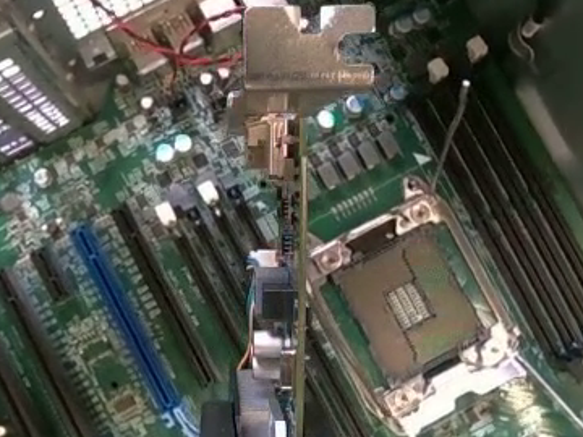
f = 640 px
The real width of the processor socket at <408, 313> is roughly 4.8 cm.
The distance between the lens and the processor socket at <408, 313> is 28.8 cm.
